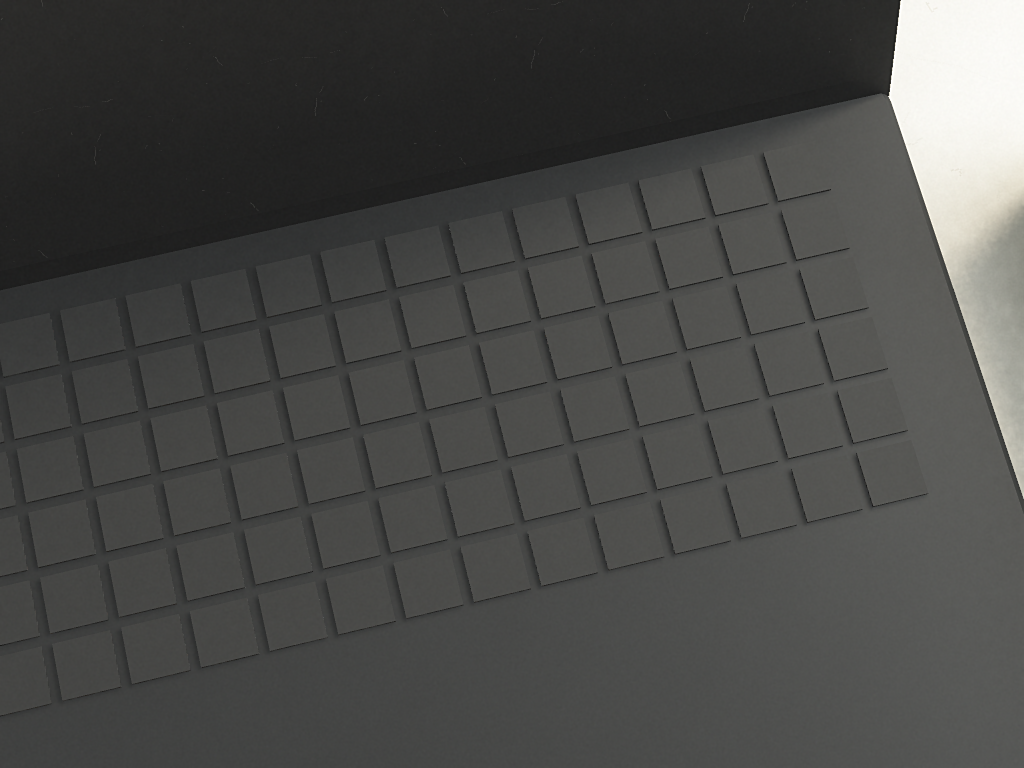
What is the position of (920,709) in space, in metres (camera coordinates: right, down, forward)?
(0.110, 0.088, 0.595)

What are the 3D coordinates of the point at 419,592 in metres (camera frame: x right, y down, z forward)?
(-0.025, 0.057, 0.604)

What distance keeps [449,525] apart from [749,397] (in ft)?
0.303

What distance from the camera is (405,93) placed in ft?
1.988

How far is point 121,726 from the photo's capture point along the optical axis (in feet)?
1.945

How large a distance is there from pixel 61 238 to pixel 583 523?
0.548ft

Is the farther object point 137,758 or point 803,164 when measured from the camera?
point 803,164

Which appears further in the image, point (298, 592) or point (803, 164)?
point (803, 164)

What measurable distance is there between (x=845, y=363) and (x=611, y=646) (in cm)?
10.6

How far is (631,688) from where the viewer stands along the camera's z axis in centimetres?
59.7

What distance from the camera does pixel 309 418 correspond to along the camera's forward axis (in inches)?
24.42

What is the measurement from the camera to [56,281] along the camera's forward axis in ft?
2.081

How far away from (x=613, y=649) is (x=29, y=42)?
22.2 centimetres

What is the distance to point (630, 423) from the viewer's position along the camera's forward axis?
0.621 m

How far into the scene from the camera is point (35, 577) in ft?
1.988

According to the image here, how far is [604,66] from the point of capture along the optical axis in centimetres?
61.6

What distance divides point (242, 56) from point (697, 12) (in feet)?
0.413

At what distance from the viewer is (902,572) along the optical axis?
23.92 inches

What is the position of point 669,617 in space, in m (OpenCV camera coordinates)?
(0.043, 0.064, 0.603)

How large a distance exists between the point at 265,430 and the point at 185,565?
0.044 meters
